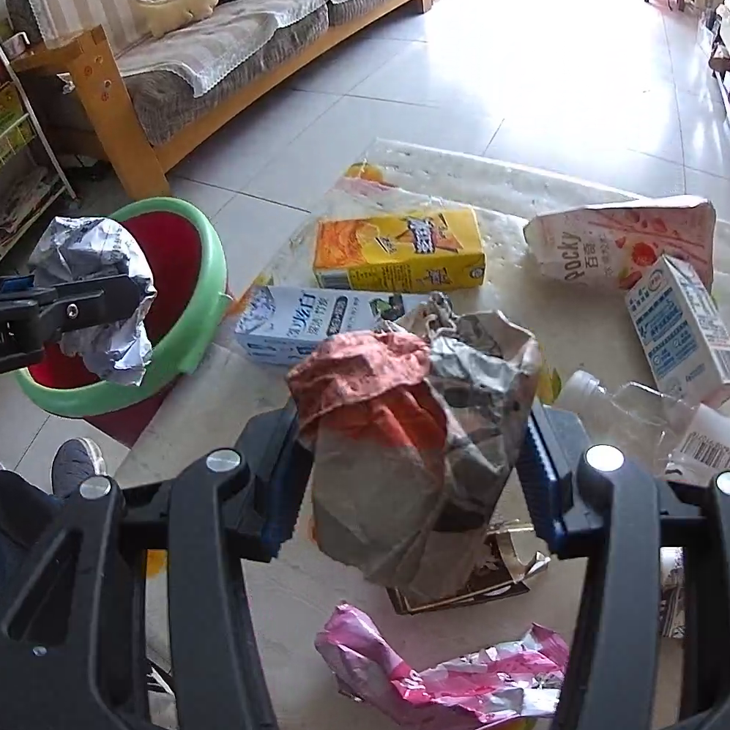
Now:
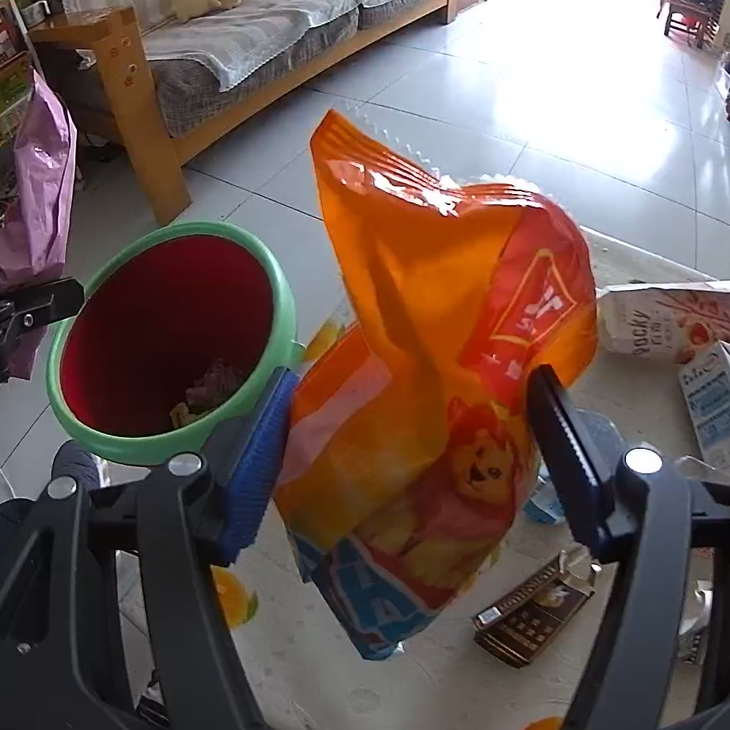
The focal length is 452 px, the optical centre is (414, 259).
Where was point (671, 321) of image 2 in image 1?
[608, 242]
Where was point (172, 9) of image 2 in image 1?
[147, 27]
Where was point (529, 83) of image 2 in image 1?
[506, 60]
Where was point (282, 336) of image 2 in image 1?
[208, 289]
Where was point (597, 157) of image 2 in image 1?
[577, 123]
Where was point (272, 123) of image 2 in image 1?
[253, 125]
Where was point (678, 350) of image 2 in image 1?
[620, 273]
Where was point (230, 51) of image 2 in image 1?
[201, 58]
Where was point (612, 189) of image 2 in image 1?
[594, 152]
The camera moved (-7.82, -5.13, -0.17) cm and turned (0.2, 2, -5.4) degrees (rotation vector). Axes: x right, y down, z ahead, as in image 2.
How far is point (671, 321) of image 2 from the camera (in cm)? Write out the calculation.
Same point in image 1: (608, 242)
Lens distortion: too large to triangulate
Depth by eye ≈ 33.6 cm
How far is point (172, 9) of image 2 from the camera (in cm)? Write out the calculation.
Same point in image 1: (147, 27)
Lens distortion: too large to triangulate
Depth by eye ≈ 127.3 cm
